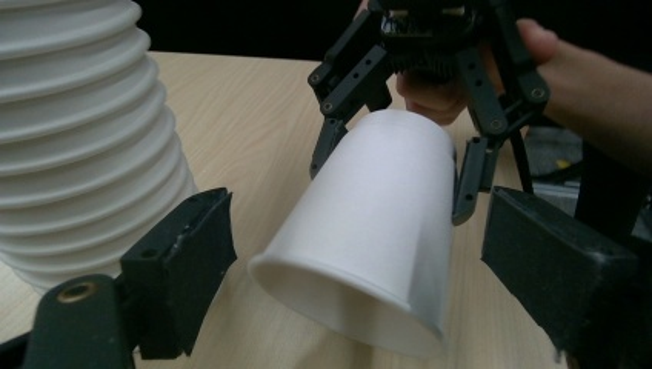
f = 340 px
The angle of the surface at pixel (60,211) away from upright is 6°.
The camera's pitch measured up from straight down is 50°.
